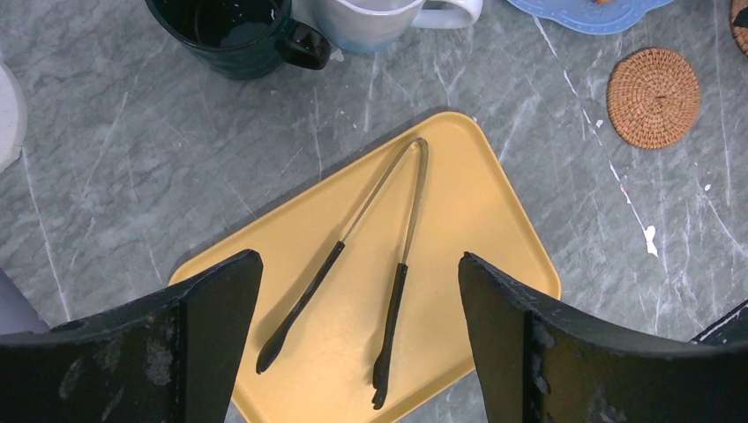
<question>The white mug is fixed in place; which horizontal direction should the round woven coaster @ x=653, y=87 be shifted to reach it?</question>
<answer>left</answer>
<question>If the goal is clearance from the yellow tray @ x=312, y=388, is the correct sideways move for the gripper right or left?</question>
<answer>right</answer>
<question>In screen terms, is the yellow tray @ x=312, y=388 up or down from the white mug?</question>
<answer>down</answer>
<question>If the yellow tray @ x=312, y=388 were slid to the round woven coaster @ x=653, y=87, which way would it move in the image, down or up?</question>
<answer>up</answer>
